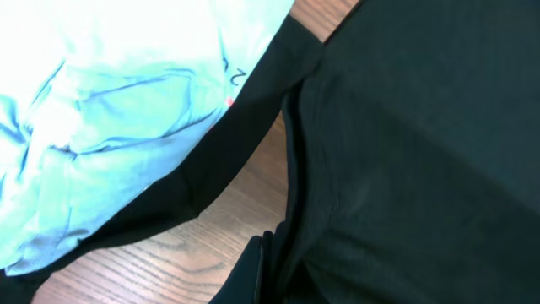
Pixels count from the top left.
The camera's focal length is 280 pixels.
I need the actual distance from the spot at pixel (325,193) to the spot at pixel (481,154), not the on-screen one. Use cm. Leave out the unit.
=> 17.3
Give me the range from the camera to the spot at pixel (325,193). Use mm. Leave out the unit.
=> 256
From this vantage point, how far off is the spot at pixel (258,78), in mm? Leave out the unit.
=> 235
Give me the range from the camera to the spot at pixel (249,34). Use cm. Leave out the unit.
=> 22.1
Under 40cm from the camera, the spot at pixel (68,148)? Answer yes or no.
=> Yes
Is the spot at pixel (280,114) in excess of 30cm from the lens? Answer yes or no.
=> No
